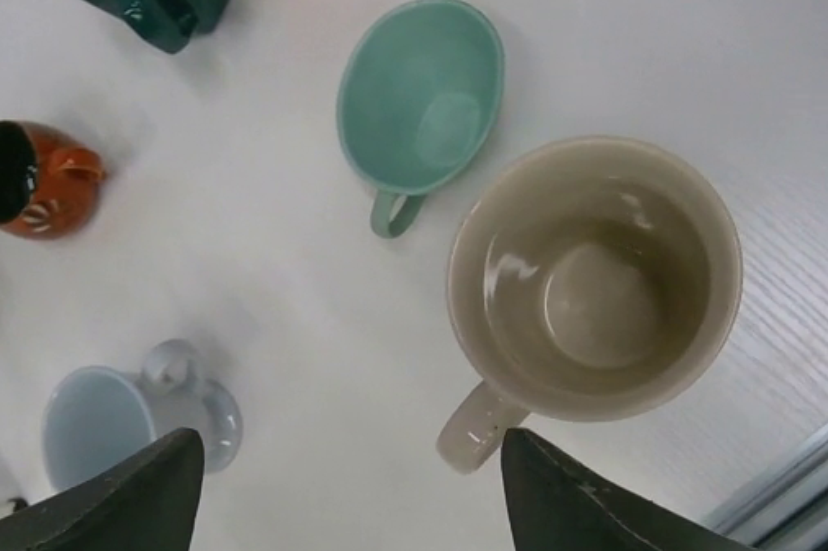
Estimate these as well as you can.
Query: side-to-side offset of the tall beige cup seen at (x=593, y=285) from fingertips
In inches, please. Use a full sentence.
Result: Measured sideways from the fingers, the position of the tall beige cup seen at (x=593, y=285) is 4.8 in right.
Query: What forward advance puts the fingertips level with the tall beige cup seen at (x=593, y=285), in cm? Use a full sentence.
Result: Depth-wise, along the approach, the tall beige cup seen at (x=593, y=285) lies in front of the fingers by 15.9 cm.
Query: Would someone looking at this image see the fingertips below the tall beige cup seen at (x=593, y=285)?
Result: Yes.
